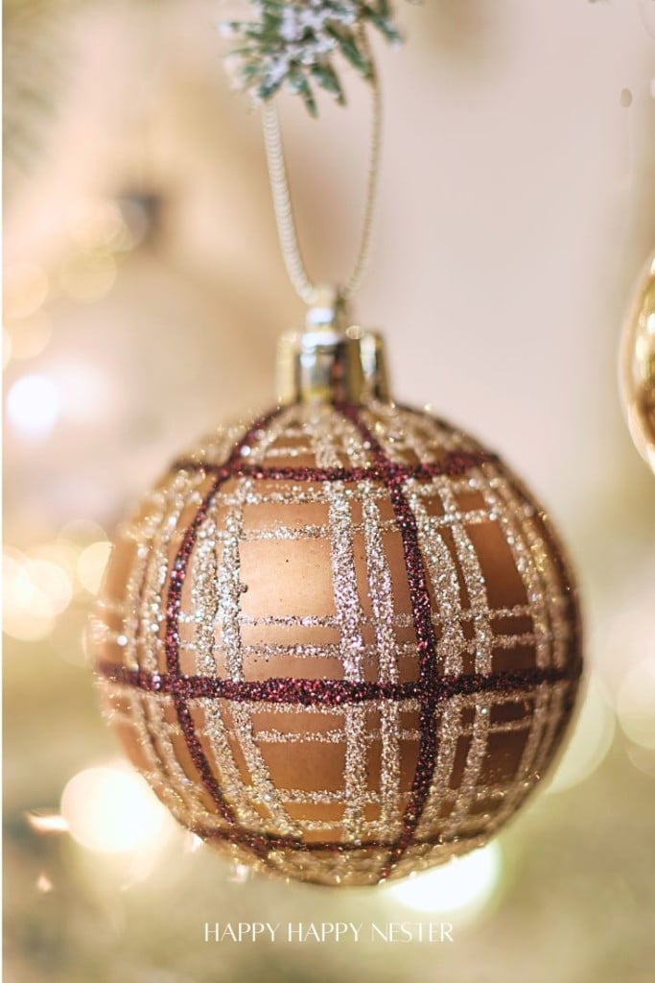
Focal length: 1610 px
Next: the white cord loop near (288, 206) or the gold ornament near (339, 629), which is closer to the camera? the gold ornament
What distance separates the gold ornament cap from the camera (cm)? 20.0 centimetres
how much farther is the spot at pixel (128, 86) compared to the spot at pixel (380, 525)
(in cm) 14.2 centimetres
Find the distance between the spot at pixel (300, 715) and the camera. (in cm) 17.8 centimetres
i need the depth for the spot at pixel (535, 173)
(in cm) 31.7 centimetres
